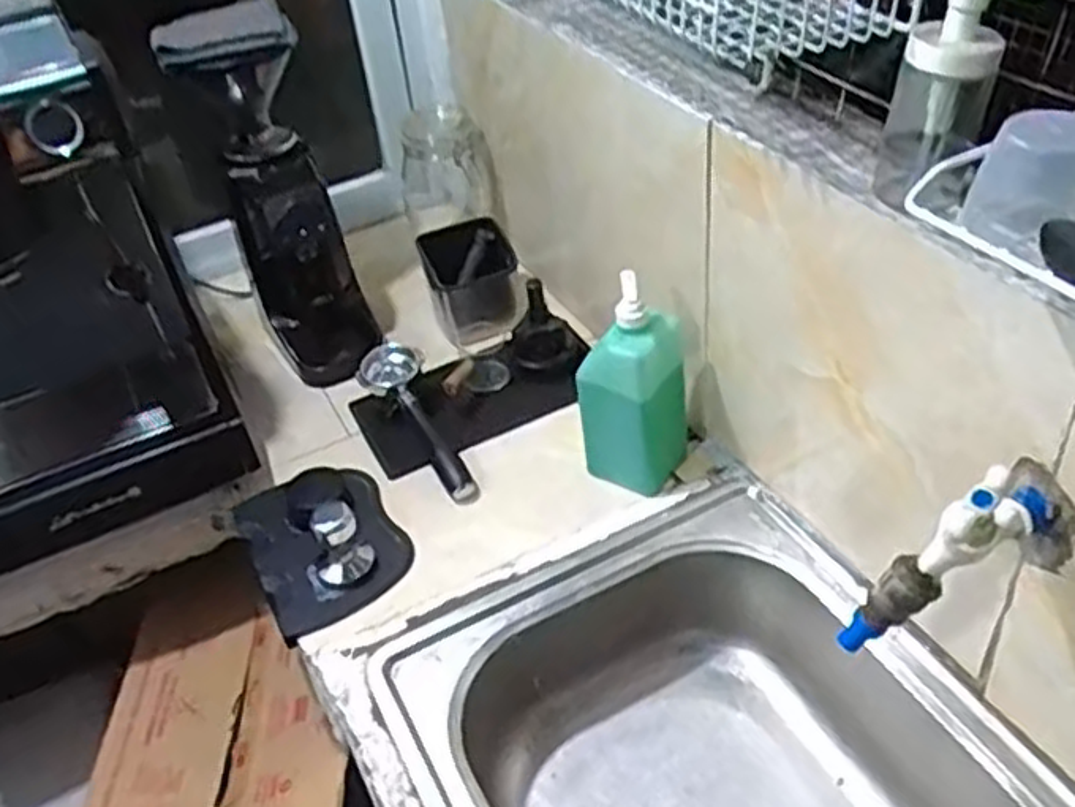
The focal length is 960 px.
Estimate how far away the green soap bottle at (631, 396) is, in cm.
97.8
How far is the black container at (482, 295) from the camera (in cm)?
125.2
